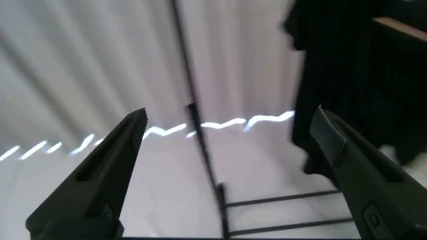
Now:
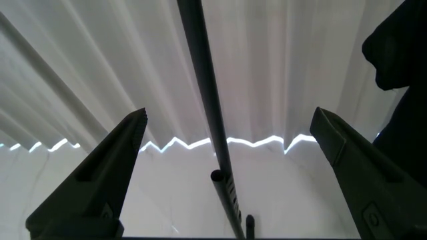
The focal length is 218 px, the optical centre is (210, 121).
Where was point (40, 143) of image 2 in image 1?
[18, 147]
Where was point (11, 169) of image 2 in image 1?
out of view
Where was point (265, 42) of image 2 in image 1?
[221, 35]
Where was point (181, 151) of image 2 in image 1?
[159, 137]
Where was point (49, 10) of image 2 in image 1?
[38, 12]
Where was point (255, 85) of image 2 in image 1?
[217, 72]
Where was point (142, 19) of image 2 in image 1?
[121, 18]
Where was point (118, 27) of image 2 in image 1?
[100, 26]
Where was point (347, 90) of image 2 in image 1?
[289, 72]
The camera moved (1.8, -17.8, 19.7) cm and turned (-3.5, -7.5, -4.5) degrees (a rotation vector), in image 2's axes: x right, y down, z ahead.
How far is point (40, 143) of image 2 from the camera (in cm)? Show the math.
In image 1: (18, 147)
Lens distortion: small
Without the rotation = (18, 147) rotated by (3.5, 7.5, 4.5) degrees = (63, 119)
Shift in y = 119 - 143 = -24 px
Pixels from centre = 119 - 121 = -2 px
Depth = (focal length * move down - pixels from centre * move ahead) / shift = (218 * (-17.8) - (-2) * 19.7) / (-24) = (-3880.4 - (-39.4)) / (-24) = -3841 / (-24) = 160.0 cm
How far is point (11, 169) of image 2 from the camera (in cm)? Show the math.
In image 1: out of view, so can't triangulate
Depth ~ 147.5 cm
